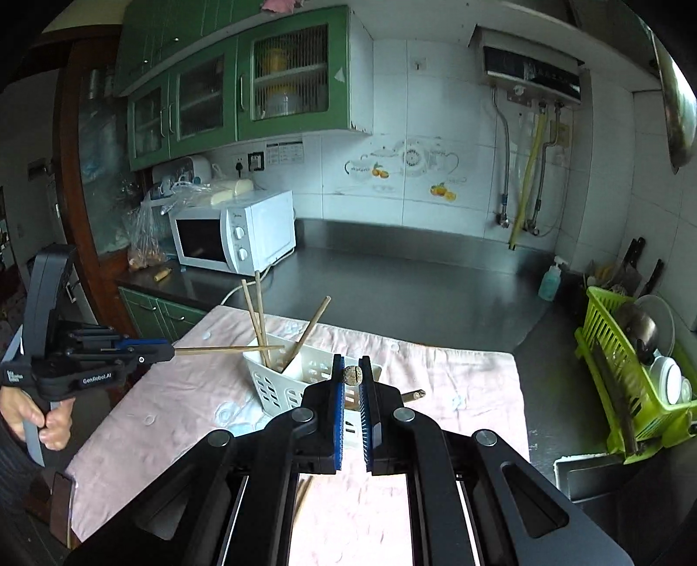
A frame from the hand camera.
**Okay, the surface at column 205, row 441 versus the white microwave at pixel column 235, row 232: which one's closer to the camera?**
surface at column 205, row 441

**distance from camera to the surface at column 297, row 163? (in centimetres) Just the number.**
99.9

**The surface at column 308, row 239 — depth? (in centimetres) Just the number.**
114.2

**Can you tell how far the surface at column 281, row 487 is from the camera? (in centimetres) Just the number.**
5.0

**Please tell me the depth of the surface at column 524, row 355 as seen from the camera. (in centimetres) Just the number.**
55.1

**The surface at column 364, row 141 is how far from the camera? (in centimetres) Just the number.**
88.8

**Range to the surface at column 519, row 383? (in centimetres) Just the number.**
47.4

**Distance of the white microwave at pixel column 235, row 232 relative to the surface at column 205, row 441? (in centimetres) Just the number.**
84.9

